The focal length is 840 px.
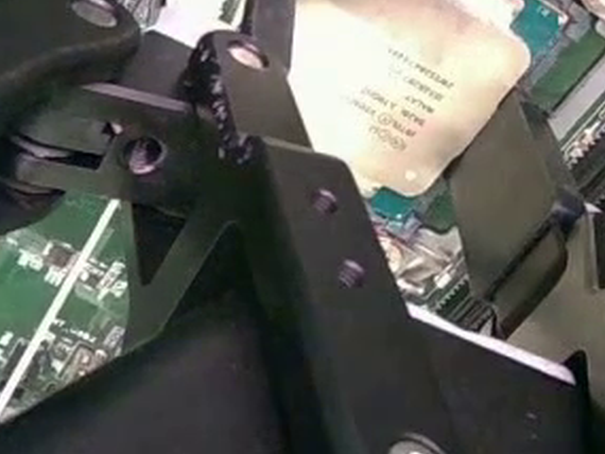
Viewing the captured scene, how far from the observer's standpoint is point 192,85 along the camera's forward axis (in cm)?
10.8

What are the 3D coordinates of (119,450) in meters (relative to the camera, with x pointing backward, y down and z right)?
(-0.062, 0.016, -0.013)

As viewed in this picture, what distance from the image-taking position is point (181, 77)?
4.38 inches

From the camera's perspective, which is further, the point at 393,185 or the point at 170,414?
the point at 393,185

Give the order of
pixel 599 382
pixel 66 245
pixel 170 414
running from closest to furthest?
pixel 170 414, pixel 599 382, pixel 66 245

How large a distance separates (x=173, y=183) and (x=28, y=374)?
12.3 centimetres

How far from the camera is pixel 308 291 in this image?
0.073m

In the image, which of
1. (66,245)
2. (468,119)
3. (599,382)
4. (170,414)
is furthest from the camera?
(66,245)

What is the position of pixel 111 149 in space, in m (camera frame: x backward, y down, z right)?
(-0.104, -0.010, -0.023)

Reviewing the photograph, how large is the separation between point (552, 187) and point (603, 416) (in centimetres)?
4.9

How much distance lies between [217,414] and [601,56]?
0.368 ft

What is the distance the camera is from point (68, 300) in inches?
7.84

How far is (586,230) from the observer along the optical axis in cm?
11.8

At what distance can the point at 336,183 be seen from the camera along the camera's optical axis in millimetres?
89

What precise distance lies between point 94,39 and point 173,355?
0.148ft

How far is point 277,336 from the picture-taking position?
2.92 inches

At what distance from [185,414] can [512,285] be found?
0.074 metres

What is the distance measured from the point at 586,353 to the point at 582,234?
0.084ft

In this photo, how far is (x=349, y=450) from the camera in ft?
0.205

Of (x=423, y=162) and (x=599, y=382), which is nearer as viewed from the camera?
(x=599, y=382)

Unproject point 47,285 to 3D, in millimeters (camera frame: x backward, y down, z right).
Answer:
(-197, 13, -58)

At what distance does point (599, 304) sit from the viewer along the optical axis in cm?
10.2
